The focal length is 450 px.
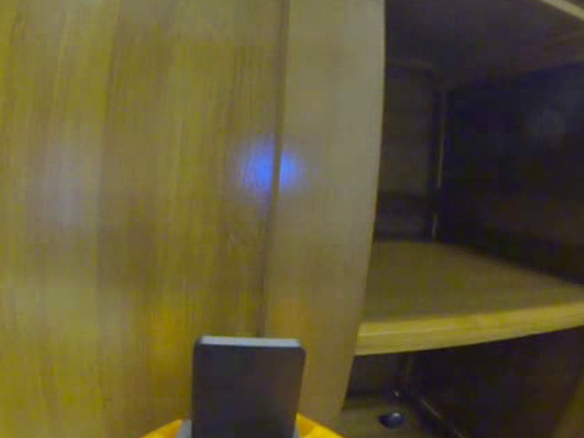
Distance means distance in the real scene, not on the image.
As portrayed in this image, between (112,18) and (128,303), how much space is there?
0.415 ft

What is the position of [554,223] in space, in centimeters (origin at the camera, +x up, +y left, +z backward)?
(-0.5, -25.2, -36.8)

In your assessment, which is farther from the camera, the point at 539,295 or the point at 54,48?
the point at 539,295

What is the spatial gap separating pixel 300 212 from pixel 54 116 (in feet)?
0.332

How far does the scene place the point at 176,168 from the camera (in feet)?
0.507

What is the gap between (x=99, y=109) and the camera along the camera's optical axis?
0.146 m

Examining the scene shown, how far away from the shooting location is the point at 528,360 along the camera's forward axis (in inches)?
14.91

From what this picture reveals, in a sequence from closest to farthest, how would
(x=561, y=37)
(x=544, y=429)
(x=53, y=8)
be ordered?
(x=53, y=8), (x=561, y=37), (x=544, y=429)

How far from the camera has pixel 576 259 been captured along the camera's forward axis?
33.8cm

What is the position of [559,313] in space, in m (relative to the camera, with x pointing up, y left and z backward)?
(-0.071, -0.184, -0.253)

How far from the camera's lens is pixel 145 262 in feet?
0.514

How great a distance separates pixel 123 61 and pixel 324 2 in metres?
0.082

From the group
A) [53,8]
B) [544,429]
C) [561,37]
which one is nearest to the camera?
[53,8]

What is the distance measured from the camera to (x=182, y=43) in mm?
149

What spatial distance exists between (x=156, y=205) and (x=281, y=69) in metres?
0.074

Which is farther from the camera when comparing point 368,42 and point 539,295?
point 539,295

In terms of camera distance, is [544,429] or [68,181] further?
[544,429]

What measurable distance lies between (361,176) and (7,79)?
0.142m

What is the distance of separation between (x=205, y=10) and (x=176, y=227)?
96mm

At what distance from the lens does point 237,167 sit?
0.518ft

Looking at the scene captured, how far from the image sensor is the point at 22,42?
0.441ft

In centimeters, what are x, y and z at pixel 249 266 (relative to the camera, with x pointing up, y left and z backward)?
(-2.0, 1.6, -16.3)

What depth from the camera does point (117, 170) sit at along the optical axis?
0.494 ft
